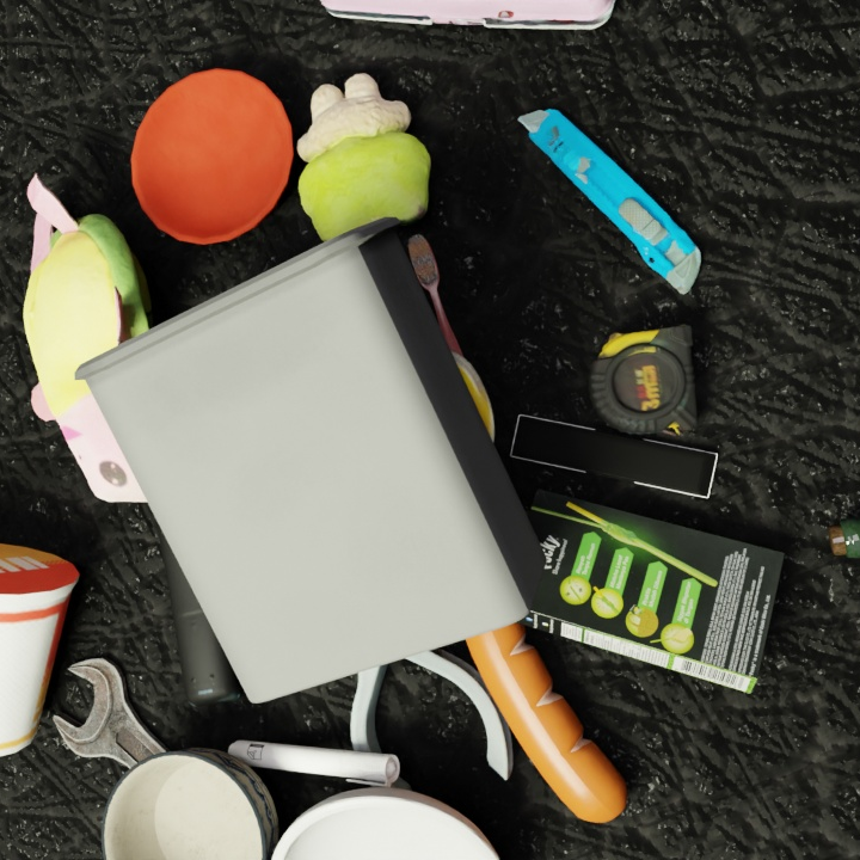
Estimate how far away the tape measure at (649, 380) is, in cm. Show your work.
Edges: (644, 330), (644, 435)
Real size across the line of sight: about 6.4 cm
Size in the image = 435 - 330 = 105 px
Focal length: about 1100 px
Depth = focal length * real size / size in the image = 1100 * 6.4 / 105 = 67.0 cm
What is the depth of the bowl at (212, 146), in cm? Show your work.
Edges: (212, 68), (212, 244)
Real size across the line of sight: about 12.3 cm
Size in the image = 244 - 68 = 176 px
Depth = focal length * real size / size in the image = 1100 * 12.3 / 176 = 76.9 cm
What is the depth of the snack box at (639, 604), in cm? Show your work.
Edges: (529, 508), (781, 574)
Real size across the line of sight: about 15.5 cm
Size in the image = sqrt((781 - 529)^2 + (574 - 508)^2) = 260 px
Depth = focal length * real size / size in the image = 1100 * 15.5 / 260 = 65.6 cm
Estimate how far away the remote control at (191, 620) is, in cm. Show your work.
Edges: (158, 528), (234, 699)
Real size across the line of sight: about 13.1 cm
Size in the image = sqrt((234 - 158)^2 + (699 - 528)^2) = 187 px
Depth = focal length * real size / size in the image = 1100 * 13.1 / 187 = 77.1 cm
